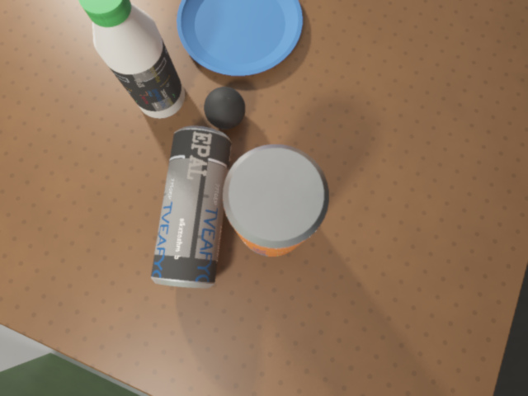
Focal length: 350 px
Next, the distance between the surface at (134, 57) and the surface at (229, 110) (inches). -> 3.6
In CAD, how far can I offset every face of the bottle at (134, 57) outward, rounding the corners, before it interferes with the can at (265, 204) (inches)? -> 4.5
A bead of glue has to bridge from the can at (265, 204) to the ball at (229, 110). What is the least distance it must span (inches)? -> 2.5
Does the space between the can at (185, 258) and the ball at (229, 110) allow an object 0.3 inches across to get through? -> yep
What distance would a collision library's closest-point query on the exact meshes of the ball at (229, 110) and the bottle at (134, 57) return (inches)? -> 1.1
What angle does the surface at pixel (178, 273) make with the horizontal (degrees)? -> 3
